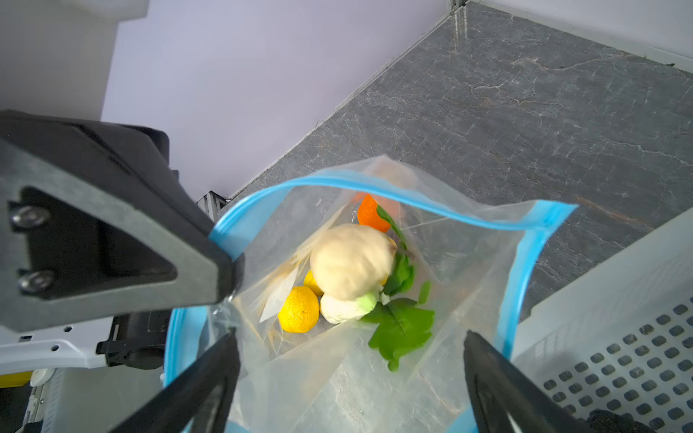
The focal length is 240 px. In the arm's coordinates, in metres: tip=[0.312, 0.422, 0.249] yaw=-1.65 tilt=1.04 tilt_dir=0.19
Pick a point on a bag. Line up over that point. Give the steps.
Bag: pixel (374, 383)
Going straight down, the gripper lands at: (431, 351)
Gap right in the image: about -0.070 m
Gap up in the image: about -0.031 m
Image right, in the arm's axes = (cos(yaw), sin(yaw)) = (cos(-1.65), sin(-1.65)) = (-0.079, -0.997)
Image up, in the arm's axes = (-sin(yaw), cos(yaw)) = (0.997, -0.079)
Move = gap right * image right + gap up * image up = -0.070 * (-0.079, -0.997) + (-0.031) * (0.997, -0.079) = (-0.025, 0.072) m
Target = tip + move = (0.312, 0.422) + (-0.025, 0.072) = (0.287, 0.494) m
Distance to move = sqrt((-0.025)^2 + 0.072^2) = 0.076 m
Already lined up (within 0.02 m)? 0.076 >= 0.02, so no
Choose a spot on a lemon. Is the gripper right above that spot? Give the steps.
Lemon: pixel (299, 309)
Going straight down, the gripper lands at: (431, 351)
Gap right in the image: about -0.144 m
Gap up in the image: about 0.044 m
Image right, in the arm's axes = (cos(yaw), sin(yaw)) = (cos(-1.65), sin(-1.65)) = (-0.079, -0.997)
Image up, in the arm's axes = (-sin(yaw), cos(yaw)) = (0.997, -0.079)
Move = gap right * image right + gap up * image up = -0.144 * (-0.079, -0.997) + 0.044 * (0.997, -0.079) = (0.055, 0.140) m
Target = tip + move = (0.312, 0.422) + (0.055, 0.140) = (0.367, 0.562) m
Distance to move = sqrt(0.055^2 + 0.140^2) = 0.150 m
Lined up (within 0.02 m)? 0.150 >= 0.02, so no
